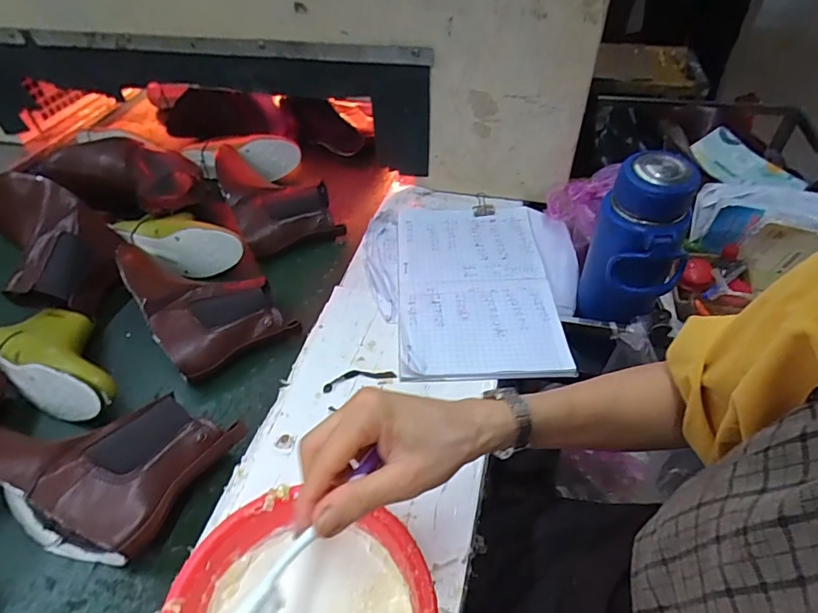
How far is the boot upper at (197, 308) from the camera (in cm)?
65.7
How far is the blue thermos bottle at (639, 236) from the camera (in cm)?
57.6
